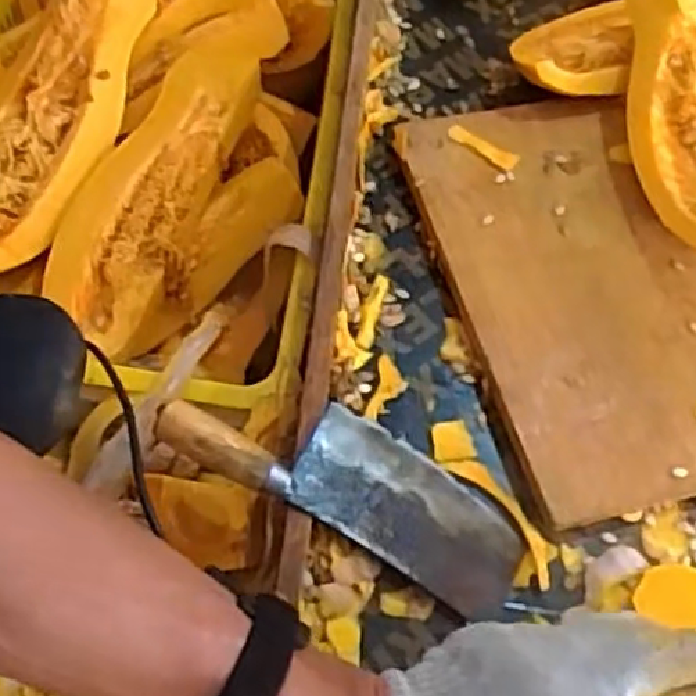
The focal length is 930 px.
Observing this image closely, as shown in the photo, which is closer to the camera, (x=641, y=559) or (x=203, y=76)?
(x=641, y=559)

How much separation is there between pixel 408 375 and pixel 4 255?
35.9cm

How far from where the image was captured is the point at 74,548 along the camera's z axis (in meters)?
0.361

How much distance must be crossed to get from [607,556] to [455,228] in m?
0.284

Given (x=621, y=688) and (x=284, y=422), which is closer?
(x=621, y=688)

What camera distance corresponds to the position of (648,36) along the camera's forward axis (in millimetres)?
820

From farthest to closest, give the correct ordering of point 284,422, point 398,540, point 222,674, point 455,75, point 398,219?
point 455,75, point 398,219, point 284,422, point 398,540, point 222,674

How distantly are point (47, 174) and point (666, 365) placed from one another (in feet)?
1.812

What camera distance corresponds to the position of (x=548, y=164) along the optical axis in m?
0.816

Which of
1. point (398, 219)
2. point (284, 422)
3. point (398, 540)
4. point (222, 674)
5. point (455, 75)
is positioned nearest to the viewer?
point (222, 674)

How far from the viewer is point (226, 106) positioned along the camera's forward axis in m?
0.854

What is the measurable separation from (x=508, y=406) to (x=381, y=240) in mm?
183

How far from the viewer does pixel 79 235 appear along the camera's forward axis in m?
0.799

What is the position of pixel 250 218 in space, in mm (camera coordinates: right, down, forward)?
(-91, -120, 857)

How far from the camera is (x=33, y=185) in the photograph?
822mm

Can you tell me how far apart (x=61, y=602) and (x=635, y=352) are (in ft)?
1.668

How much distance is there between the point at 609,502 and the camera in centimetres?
67.8

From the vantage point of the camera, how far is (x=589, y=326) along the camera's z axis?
28.98 inches

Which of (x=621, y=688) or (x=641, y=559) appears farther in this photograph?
(x=641, y=559)

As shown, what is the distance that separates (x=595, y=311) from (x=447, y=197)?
155 mm

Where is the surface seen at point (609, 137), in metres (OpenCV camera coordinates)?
(0.234, -0.189, 0.843)

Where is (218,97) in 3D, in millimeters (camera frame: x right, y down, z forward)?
(-120, -232, 853)

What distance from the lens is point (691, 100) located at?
80.2cm
